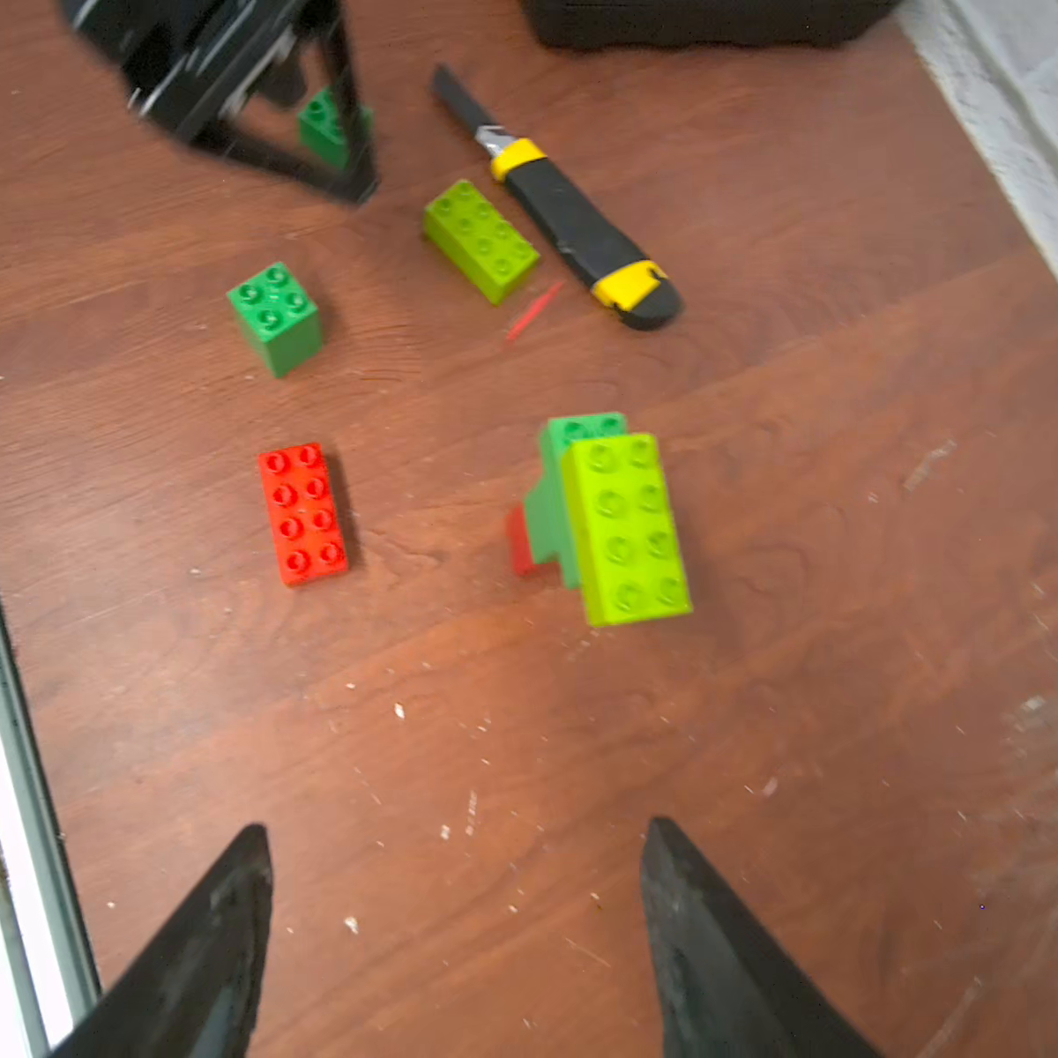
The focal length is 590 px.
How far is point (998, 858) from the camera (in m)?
0.328
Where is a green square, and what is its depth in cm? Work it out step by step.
Pixel: (276, 314)
Edges: (249, 339), (309, 298)
Size in the image = √((309 - 249)² + (339 - 298)²) = 73 px
Physical size ≈ 3.5 cm
Distance from the camera = focal length · physical size / size in the image = 590 · 3.5 / 73 = 28.3 cm
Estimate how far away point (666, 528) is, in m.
0.215
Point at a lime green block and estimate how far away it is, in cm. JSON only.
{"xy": [619, 522], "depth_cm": 21.3}
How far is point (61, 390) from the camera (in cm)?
30.5
